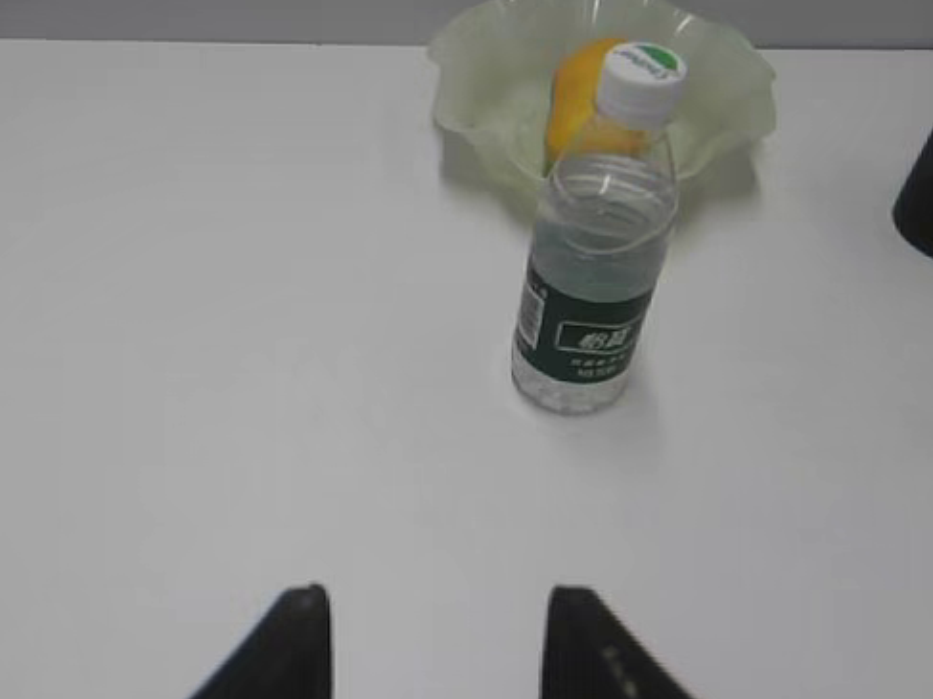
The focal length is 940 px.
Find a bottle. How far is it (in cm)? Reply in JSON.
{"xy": [608, 207], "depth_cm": 37.0}
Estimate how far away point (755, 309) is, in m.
0.51
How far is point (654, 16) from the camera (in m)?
0.63
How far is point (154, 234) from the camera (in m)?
0.54
